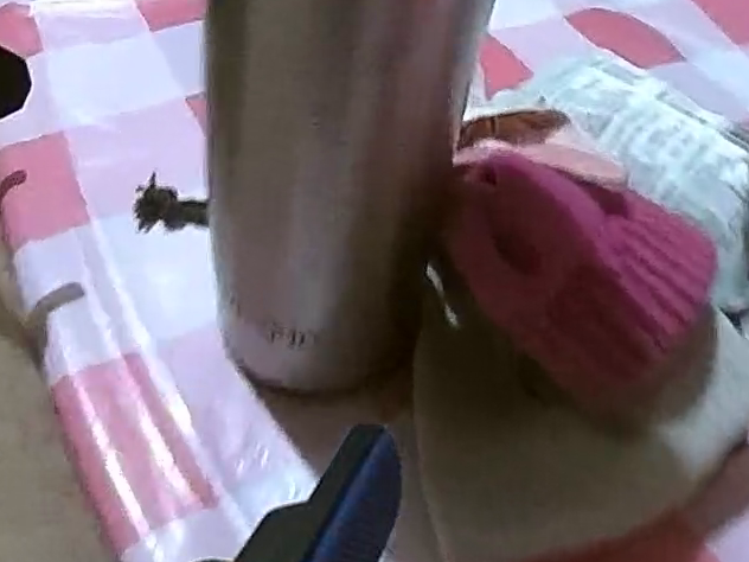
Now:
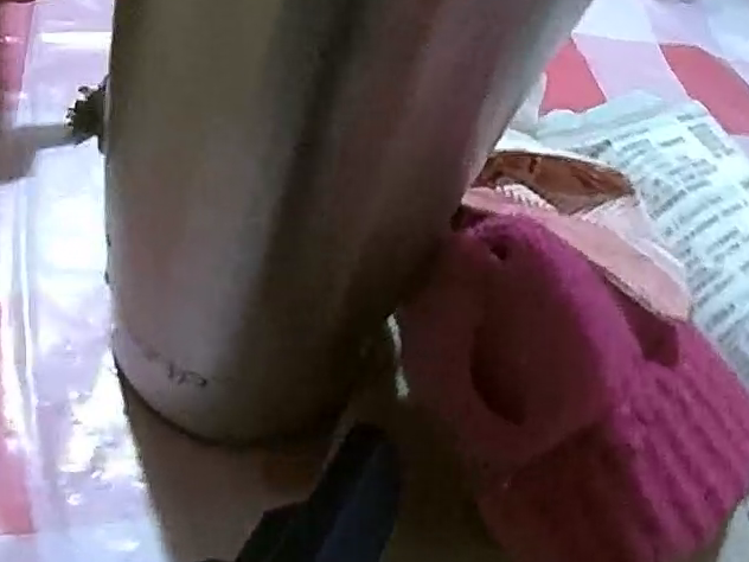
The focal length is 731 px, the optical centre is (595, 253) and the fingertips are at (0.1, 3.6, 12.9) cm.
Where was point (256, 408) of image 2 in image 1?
[355, 355]
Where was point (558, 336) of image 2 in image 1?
[544, 216]
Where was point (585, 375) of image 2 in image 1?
[569, 234]
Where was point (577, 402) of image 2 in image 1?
[569, 249]
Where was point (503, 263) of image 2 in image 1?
[494, 187]
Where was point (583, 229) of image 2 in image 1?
[540, 149]
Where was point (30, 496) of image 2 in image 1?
[206, 479]
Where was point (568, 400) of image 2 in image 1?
[562, 249]
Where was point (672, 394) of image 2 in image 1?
[634, 233]
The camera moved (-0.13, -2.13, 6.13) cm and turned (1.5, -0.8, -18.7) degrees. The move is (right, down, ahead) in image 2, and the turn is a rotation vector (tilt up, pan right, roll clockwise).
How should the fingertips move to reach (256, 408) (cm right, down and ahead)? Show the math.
Same point in image 1: (355, 355)
Lens distortion: too large to triangulate
Depth by eye ≈ 12.9 cm
Right of the camera ≈ -6.6 cm
Down from the camera ≈ 3.0 cm
Offset = (right, down, depth) − fingertips = (-6.6, 3.0, 12.9) − (0.1, 3.6, 12.9) = (-6.7, -0.6, 0.0) cm
Between the fingers? no
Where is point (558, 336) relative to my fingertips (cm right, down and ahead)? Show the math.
Same point in image 1: (544, 216)
Lens distortion: small
Without the rotation = (544, 216) rotated by (-1.5, 0.8, 18.7) degrees = (566, 222)
Parallax in y = 222 − 336 = -114 px
Pixels from centre = 222 − 253 = -31 px
Depth = (focal length × move down − pixels from centre × move ahead) / parallax = (731 × (-2.13) − (-31) × 6.13) / (-114) = (-1557.03 − (-190.03)) / (-114) = -1367 / (-114) = 12.0 cm
Right of the camera = (x − centre x) × depth / focal length = (558 − 595) × 12.0 / 731 = -0.6 cm
Down from the camera = (y − centre y) × depth / focal length = (336 − 253) × 12.0 / 731 = 1.4 cm
Offset = (right, down, depth) − fingertips = (-0.6, 1.4, 12.0) − (0.1, 3.6, 12.9) = (-0.7, -2.2, -0.9) cm
Between the fingers? no
